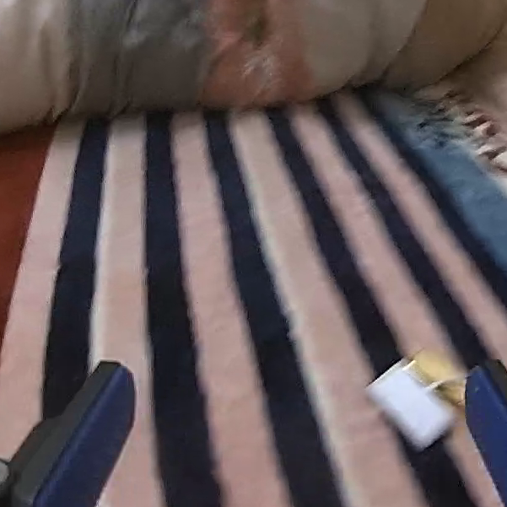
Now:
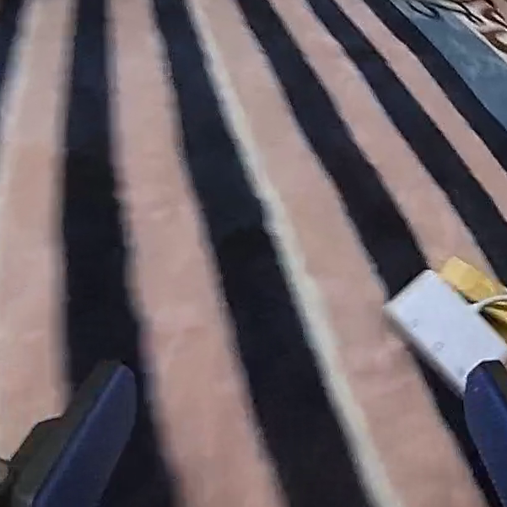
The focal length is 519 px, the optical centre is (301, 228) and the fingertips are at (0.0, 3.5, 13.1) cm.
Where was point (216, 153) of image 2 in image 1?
[257, 277]
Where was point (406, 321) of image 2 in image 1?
[381, 397]
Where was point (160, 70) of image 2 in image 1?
[216, 209]
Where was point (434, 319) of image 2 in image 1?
[403, 394]
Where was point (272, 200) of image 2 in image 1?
[296, 311]
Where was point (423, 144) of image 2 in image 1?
[417, 263]
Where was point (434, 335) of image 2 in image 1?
[402, 405]
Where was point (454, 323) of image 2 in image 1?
[417, 397]
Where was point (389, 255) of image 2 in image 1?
[378, 348]
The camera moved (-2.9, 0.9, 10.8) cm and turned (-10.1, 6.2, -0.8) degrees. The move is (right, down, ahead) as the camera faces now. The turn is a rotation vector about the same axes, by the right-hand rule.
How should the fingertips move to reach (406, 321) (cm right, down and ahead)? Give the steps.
In image 1: (381, 397)
Lens distortion: small
Without the rotation = (381, 397) rotated by (10.1, -6.2, 0.8) degrees = (320, 300)
Parallax in x = 320 − 406 = -86 px
Pixels from centre = 320 − 301 = 19 px
Depth = (focal length × move right − pixels from centre × move ahead) ÷ parallax = (519 × (-2.9) − 19 × 10.8) ÷ (-86) = (-1505.1 − 205.2) ÷ (-86) = -1710.3 ÷ (-86) = 19.9 cm
Right of the camera ≈ 4.2 cm
Down from the camera ≈ 3.7 cm
Offset = (right, down, depth) − fingertips = (4.2, 3.7, 19.9) − (0.0, 3.5, 13.1) = (4.2, 0.2, 6.8) cm
Between the fingers? no
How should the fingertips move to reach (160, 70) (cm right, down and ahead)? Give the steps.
In image 1: (216, 209)
Lens distortion: too large to triangulate
Depth by eye ≈ 32.1 cm
Right of the camera ≈ -9.2 cm
Down from the camera ≈ -10.4 cm
Offset = (right, down, depth) − fingertips = (-9.2, -10.4, 32.1) − (0.0, 3.5, 13.1) = (-9.2, -13.9, 19.0) cm
Between the fingers? no
